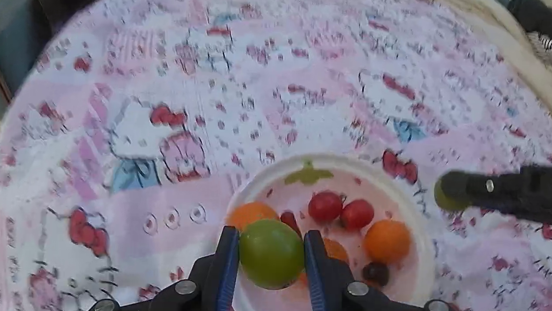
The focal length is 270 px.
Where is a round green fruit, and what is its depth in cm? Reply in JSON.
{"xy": [272, 259], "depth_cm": 11.2}
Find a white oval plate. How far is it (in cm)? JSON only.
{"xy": [423, 282], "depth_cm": 20.5}
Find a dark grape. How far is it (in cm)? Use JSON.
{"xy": [377, 273], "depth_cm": 21.8}
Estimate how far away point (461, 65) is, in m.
0.458
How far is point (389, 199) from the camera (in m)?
0.262
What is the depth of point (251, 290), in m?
0.202
